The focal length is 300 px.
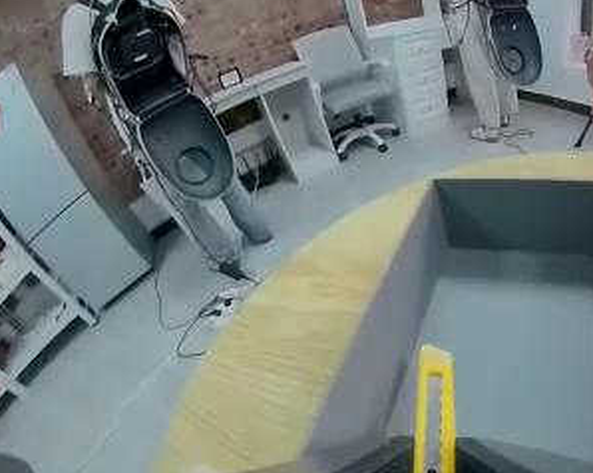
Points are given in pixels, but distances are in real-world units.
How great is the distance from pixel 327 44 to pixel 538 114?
1836 millimetres

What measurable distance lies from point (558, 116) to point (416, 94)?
48.47 inches

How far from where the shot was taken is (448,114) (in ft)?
8.262

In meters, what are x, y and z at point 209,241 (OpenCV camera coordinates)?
(-0.467, 0.021, 1.756)

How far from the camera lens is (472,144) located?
6.282 feet

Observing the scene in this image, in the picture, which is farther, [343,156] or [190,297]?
[343,156]

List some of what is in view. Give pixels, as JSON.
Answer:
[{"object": "yellow utility knife", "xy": [430, 458]}]

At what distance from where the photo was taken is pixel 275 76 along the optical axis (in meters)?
2.010

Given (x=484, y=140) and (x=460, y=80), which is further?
(x=460, y=80)

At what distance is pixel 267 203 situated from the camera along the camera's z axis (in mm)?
2344

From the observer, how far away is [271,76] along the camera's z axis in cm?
201.1

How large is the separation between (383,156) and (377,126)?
0.389 metres

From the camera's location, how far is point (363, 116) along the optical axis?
2660mm

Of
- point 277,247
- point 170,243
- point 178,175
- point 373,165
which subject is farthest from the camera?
point 170,243

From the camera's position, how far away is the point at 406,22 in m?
2.317

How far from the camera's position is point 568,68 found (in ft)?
5.794

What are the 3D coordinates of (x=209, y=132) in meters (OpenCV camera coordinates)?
(-0.391, -0.453, 1.419)

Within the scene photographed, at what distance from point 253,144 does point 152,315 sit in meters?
1.477
